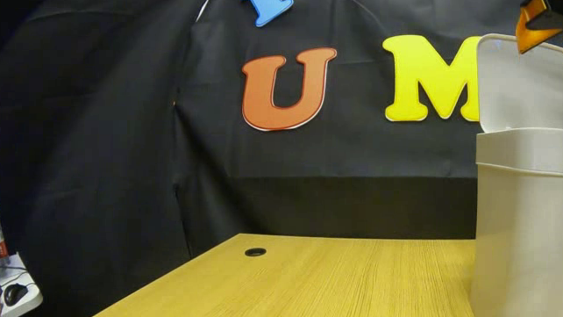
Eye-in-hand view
Can you tell how far pixel 520,141 is from the camera? Answer: 170 mm
Can you tell how far pixel 240,30 is from the camera? Answer: 897 mm
Can you tell how far pixel 456,299 is from the camera? Answer: 292 mm
